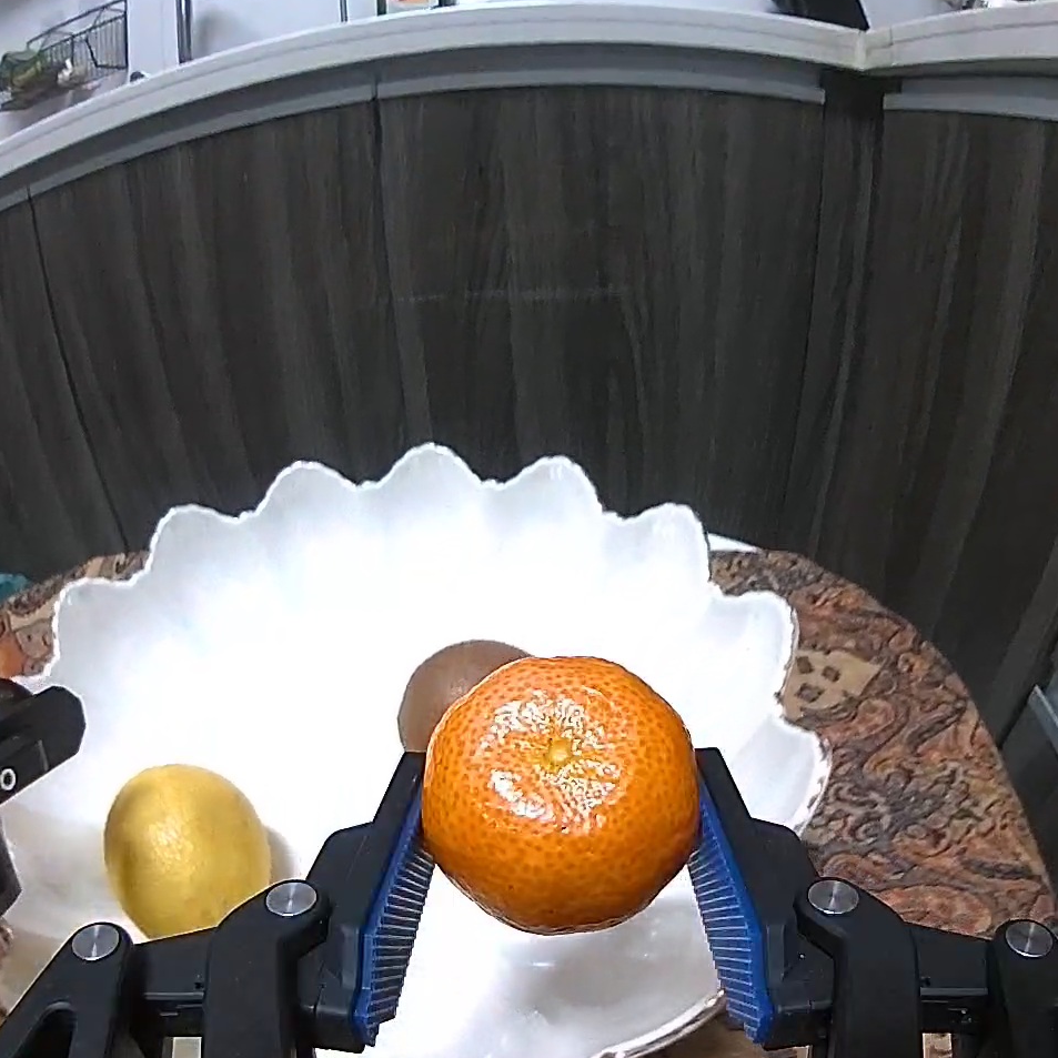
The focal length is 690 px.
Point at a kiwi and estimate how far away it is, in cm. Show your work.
Pixel: (459, 667)
Edge pixels: (398, 728), (494, 640)
Size in the image = sqrt((494 - 398)**2 + (728 - 640)**2) = 130 px
Physical size ~ 4.4 cm
Depth = focal length * physical size / size in the image = 690 * 4.4 / 130 = 23.4 cm
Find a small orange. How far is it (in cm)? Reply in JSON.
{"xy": [557, 803], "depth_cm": 9.0}
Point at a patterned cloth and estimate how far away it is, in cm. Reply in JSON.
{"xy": [922, 818], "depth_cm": 22.1}
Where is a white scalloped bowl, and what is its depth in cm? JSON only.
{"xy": [261, 653], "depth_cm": 28.6}
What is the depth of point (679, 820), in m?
0.093
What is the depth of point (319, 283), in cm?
57.2
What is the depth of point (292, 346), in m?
0.609
